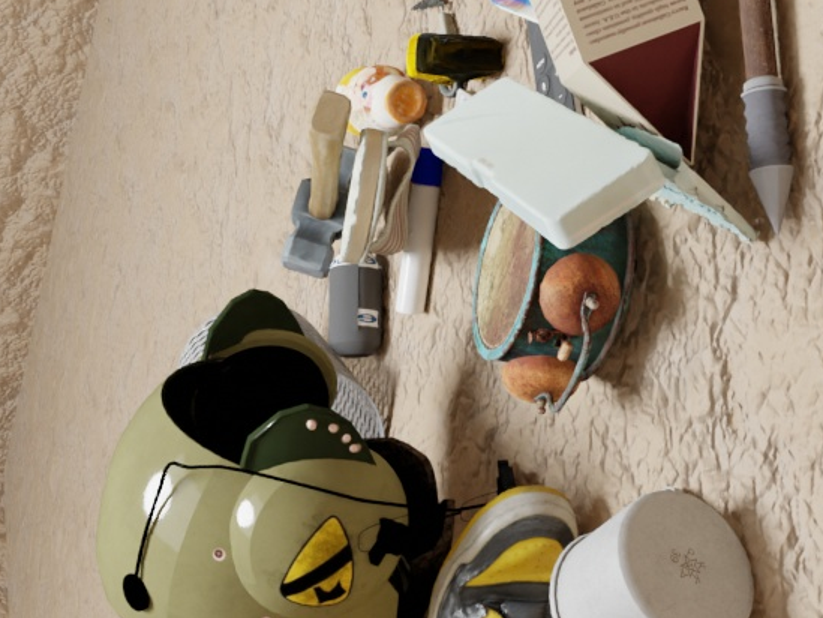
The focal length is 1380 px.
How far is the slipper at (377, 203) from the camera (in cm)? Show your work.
Opposite edges: (387, 132), (358, 263)
Physical size across the line of sight ≈ 10.6 cm
Apparent size = √((387 − 358)² + (263 − 132)²) = 134 px
Distance from the camera = focal length × physical size / apparent size = 1380 × 10.6 / 134 = 109.2 cm
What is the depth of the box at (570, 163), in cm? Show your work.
Opposite edges: (439, 116), (755, 239)
Physical size across the line of sight ≈ 19.0 cm
Apparent size = √((755 − 439)² + (239 − 116)²) = 339 px
Distance from the camera = focal length × physical size / apparent size = 1380 × 19.0 / 339 = 77.3 cm
